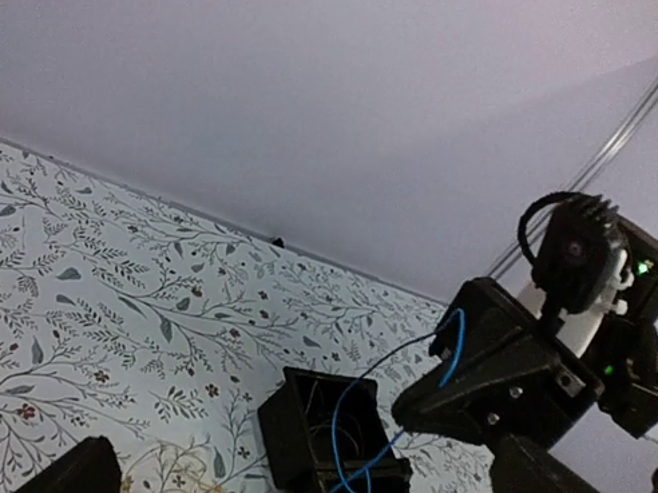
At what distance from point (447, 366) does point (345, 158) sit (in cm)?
60.1

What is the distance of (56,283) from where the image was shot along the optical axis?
0.438m

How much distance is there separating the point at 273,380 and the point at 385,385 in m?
0.217

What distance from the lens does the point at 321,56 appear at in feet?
2.066

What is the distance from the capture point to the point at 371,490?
483 millimetres

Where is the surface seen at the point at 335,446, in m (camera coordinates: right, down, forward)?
(0.009, 0.239, 0.509)

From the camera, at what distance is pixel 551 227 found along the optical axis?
0.200 metres

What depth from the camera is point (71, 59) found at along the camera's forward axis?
0.515 meters

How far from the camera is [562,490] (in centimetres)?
7.0

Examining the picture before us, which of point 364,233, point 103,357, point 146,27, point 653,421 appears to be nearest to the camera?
point 653,421

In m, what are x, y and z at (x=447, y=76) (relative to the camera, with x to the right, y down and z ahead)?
(0.201, -0.283, 0.711)

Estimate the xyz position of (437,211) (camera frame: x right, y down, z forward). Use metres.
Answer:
(0.224, -0.071, 0.918)

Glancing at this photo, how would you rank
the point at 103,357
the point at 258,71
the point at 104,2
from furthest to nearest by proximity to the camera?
the point at 258,71
the point at 104,2
the point at 103,357

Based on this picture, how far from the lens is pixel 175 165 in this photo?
2.226 ft

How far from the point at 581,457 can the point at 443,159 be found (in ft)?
2.244

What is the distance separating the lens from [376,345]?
76.5 cm

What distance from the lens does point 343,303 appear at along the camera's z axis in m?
0.800

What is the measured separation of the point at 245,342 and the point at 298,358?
3.31 inches

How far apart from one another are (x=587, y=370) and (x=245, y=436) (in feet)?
1.195

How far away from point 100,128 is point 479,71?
62.3 cm

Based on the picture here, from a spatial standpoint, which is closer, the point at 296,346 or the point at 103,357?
the point at 103,357

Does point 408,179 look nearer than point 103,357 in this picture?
No

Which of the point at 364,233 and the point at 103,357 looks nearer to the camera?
the point at 103,357
